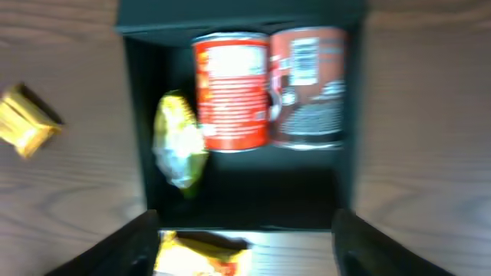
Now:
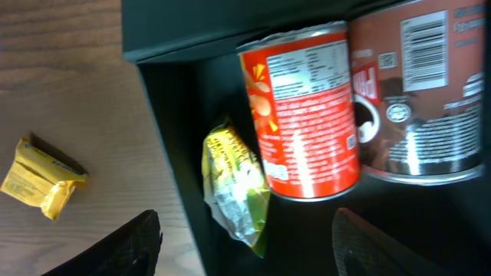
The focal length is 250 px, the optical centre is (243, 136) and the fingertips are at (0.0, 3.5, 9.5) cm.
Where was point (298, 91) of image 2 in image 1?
[226, 73]
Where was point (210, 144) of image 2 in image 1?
[164, 105]
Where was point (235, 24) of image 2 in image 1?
[190, 22]
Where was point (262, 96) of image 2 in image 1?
[203, 74]
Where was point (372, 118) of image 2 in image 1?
[276, 102]
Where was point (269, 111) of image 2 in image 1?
[206, 85]
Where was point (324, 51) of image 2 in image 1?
[246, 49]
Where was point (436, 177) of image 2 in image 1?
[308, 144]
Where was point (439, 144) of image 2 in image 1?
[310, 123]
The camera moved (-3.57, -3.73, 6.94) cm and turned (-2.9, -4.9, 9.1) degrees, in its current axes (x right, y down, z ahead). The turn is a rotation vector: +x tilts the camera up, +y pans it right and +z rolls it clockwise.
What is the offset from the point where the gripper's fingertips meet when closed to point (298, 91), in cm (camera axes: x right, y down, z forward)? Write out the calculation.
In image 1: (226, 73)
Lens distortion: small
Corrected for the turn = (226, 73) rotated by (2.9, 4.9, -9.1) degrees = (236, 62)
Parallax in x = 236 - 298 = -62 px
Pixels from centre = 236 - 243 = -7 px
Depth = (focal length * move right - pixels from centre * move ahead) / parallax = (250 * (-3.57) - (-7) * 6.94) / (-62) = (-892.5 - (-48.58)) / (-62) = -843.92 / (-62) = 13.6 cm
Right of the camera = (x - centre x) * depth / focal length = (298 - 243) * 13.6 / 250 = 3.0 cm
Down from the camera = (y - centre y) * depth / focal length = (91 - 136) * 13.6 / 250 = -2.4 cm
From the fingertips = (right, down, depth) - fingertips = (3.0, -2.4, 13.6) - (0.0, 3.5, 9.5) = (3.0, -5.9, 4.1) cm
Is that point where the fingertips would close? no
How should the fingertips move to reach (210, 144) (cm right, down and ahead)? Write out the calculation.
In image 1: (164, 105)
Lens distortion: small
Corrected for the turn = (164, 105) rotated by (2.9, 4.9, -9.1) degrees = (182, 104)
Parallax in y = 104 - 144 = -40 px
Pixels from centre = 104 - 136 = -32 px
Depth = (focal length * move down - pixels from centre * move ahead) / parallax = (250 * (-3.73) - (-32) * 6.94) / (-40) = (-932.5 - (-222.08)) / (-40) = -710.42 / (-40) = 17.8 cm
Right of the camera = (x - centre x) * depth / focal length = (210 - 243) * 17.8 / 250 = -2.3 cm
Down from the camera = (y - centre y) * depth / focal length = (144 - 136) * 17.8 / 250 = 0.6 cm
From the fingertips = (right, down, depth) - fingertips = (-2.3, 0.6, 17.8) - (0.0, 3.5, 9.5) = (-2.3, -2.9, 8.3) cm
Is that point where the fingertips would close? no
